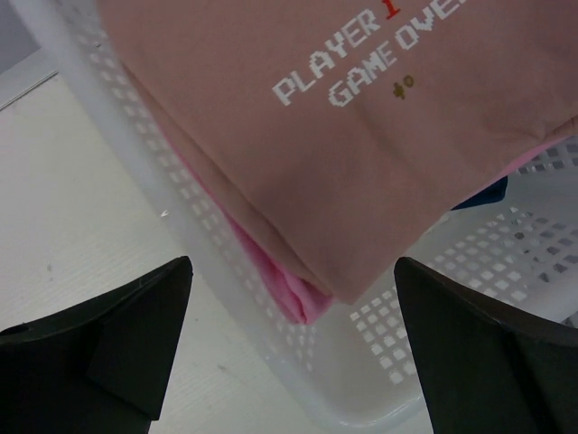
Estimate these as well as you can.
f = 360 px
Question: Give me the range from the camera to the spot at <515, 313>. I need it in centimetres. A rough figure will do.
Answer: 9cm

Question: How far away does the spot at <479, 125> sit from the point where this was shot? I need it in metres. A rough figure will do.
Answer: 0.23m

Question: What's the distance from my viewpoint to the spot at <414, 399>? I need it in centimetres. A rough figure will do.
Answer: 21cm

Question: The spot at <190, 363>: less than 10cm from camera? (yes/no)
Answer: no

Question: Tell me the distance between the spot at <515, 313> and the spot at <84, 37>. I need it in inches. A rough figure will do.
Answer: 8in

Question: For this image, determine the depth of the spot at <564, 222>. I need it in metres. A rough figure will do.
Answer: 0.25m

